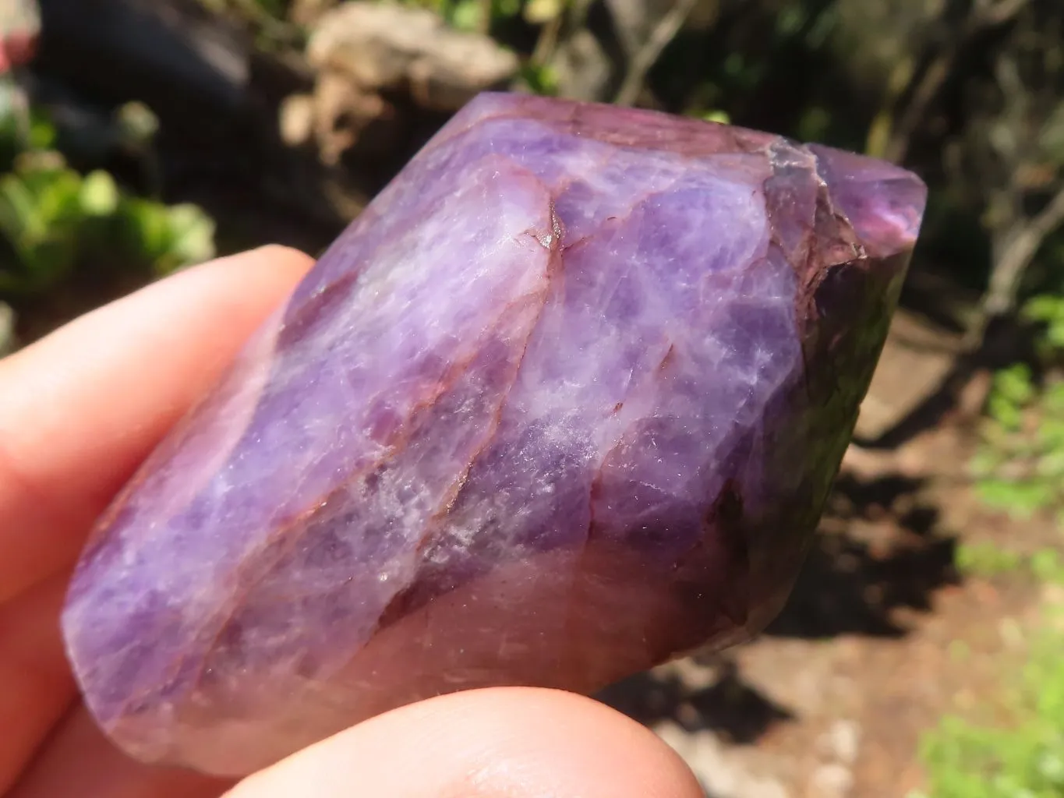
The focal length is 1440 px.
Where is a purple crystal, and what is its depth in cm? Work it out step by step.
Pixel: (503, 433)
Endpoints: (88, 701), (906, 171)
Span in pixels = √((906 - 88)² + (701 - 171)²) = 975 px
True span ≈ 6.2 cm
Distance = focal length × true span / span in pixels = 1440 × 6.2 / 975 = 9.2 cm
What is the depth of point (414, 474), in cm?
9.1
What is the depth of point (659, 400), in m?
0.09
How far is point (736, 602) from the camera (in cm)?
9.3
